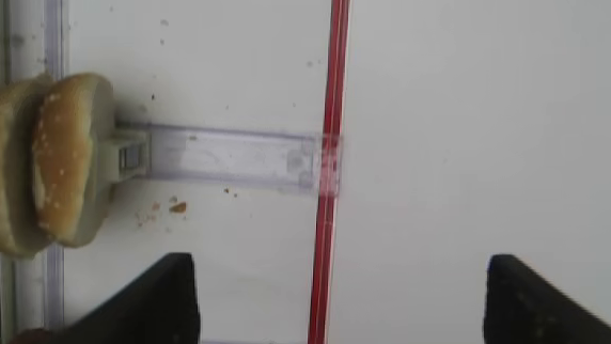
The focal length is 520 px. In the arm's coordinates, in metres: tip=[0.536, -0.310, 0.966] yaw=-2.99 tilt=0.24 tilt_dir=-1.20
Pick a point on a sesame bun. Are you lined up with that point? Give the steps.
Sesame bun: at (22, 238)
Spot straight below the gripper: (357, 157)
Error right in the image ~ -0.152 m
Error up in the image ~ -0.026 m
Image right, in the arm's axes = (cos(yaw), sin(yaw)) = (cos(-2.99), sin(-2.99)) = (-0.989, -0.151)
Image up, in the arm's axes = (-sin(yaw), cos(yaw)) = (0.151, -0.989)
Move = error right * image right + error up * image up = -0.152 * (-0.989, -0.151) + (-0.026) * (0.151, -0.989) = (0.146, 0.049) m
Goal = tip + move = (0.536, -0.310) + (0.146, 0.049) = (0.682, -0.261) m
Length of the move = sqrt(0.146**2 + 0.049**2) = 0.154 m
Lined up (within 0.02 m)? 0.154 >= 0.02, so no
